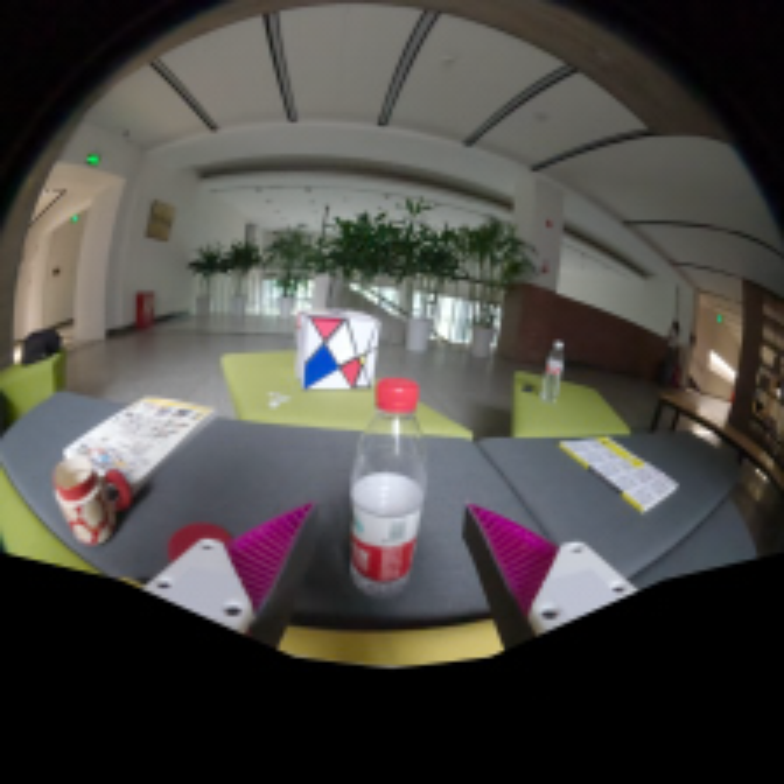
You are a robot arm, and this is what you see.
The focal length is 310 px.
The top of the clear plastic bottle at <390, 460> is 23 cm above the work surface.
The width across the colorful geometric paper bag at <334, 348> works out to 22 cm.
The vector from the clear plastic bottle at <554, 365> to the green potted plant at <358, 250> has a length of 291 cm.
